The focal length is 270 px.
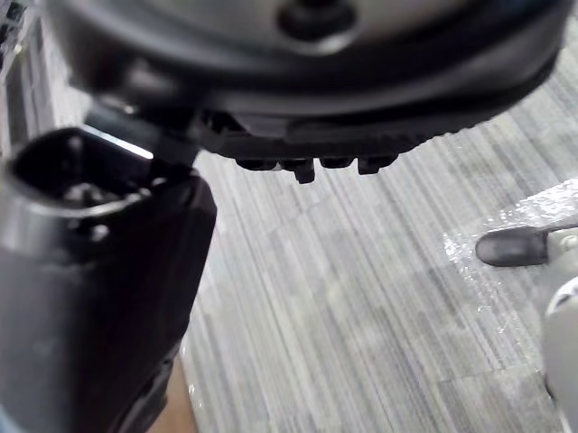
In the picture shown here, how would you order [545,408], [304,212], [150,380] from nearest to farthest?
[150,380] → [545,408] → [304,212]

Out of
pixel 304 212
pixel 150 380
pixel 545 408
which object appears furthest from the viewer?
pixel 304 212

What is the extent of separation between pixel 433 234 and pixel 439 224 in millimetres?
26

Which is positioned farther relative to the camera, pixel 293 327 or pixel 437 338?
pixel 293 327

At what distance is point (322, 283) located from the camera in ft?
2.407

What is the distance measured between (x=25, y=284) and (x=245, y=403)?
1.032 m

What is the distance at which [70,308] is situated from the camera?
0.044m

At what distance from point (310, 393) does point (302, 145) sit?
0.853m

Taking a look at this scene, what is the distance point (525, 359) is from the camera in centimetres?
49.1

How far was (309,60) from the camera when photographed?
0.044 metres

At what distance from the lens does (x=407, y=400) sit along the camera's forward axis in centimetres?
61.0

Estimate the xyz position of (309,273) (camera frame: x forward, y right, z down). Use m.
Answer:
(0.756, 0.033, 0.145)

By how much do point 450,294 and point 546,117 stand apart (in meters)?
0.380

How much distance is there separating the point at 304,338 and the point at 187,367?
0.573 meters

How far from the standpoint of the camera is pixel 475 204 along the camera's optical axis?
0.543 metres

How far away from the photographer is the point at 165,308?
5.9 cm

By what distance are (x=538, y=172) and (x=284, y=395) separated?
83.6 centimetres

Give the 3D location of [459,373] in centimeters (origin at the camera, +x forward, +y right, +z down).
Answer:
(55.3, 33.0, 30.9)

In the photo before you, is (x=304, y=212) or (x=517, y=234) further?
(x=304, y=212)

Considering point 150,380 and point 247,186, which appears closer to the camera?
point 150,380

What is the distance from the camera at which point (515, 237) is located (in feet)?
1.576

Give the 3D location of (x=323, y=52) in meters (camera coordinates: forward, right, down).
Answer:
(0.044, 0.004, -0.028)

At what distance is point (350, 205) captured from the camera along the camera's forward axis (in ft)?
2.243
